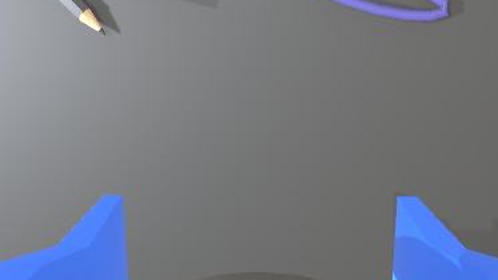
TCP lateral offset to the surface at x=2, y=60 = 16 cm to the left
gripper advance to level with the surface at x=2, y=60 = 21 cm
